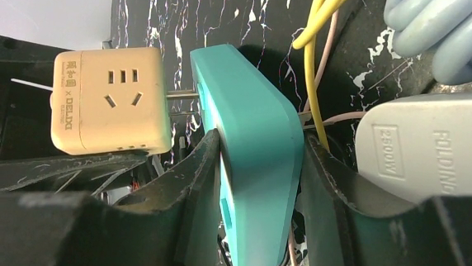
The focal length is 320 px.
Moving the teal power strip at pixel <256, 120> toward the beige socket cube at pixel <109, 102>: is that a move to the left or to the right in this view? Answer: Left.
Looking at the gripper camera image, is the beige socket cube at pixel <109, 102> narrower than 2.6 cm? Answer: No.
